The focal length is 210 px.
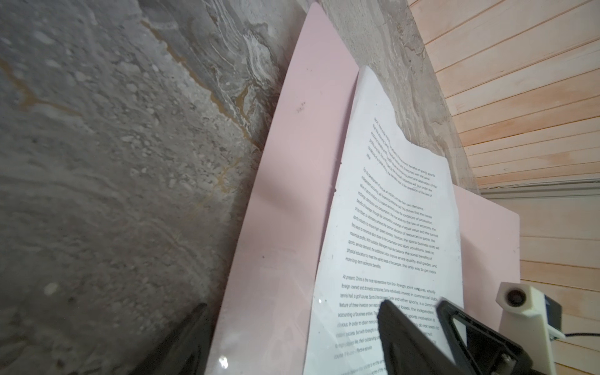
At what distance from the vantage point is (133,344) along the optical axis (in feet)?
0.262

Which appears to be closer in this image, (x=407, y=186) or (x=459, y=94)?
(x=407, y=186)

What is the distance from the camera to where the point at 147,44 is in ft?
0.294

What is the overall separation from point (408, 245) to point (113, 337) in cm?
23.6

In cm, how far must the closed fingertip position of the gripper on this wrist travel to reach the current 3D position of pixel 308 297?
4.1

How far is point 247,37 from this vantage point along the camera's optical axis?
0.123 meters

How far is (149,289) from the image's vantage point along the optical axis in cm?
8.4

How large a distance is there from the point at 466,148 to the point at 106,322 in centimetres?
79.9

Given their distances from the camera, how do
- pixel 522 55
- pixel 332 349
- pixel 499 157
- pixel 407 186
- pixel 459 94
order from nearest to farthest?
1. pixel 332 349
2. pixel 407 186
3. pixel 522 55
4. pixel 459 94
5. pixel 499 157

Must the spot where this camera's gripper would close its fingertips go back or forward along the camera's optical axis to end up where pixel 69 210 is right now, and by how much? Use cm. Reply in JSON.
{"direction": "back", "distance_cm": 2.3}

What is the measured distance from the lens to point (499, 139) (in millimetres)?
557

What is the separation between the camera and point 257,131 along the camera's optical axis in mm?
124

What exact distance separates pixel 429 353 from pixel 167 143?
0.120 m

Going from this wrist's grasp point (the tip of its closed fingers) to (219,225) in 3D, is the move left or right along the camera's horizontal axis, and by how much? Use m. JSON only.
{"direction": "left", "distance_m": 0.037}

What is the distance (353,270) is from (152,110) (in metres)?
0.158

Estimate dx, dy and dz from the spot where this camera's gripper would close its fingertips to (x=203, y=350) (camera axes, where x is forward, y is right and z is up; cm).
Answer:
(-0.9, -3.6, -0.9)

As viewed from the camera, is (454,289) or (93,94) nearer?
(93,94)

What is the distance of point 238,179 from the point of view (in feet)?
0.373

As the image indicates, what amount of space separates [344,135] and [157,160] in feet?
0.411

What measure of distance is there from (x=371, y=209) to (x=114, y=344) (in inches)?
6.92

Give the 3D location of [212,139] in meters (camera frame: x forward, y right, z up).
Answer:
(0.106, -0.041, 0.025)

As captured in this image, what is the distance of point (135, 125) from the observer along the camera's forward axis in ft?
0.278

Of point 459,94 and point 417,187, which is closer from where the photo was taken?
point 417,187

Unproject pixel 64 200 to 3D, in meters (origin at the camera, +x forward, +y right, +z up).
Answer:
(0.070, -0.077, -0.002)

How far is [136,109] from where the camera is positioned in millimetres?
85

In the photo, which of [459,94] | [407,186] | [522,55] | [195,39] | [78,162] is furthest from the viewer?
[459,94]

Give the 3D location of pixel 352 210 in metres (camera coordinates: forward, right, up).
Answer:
(0.166, 0.046, -0.013)
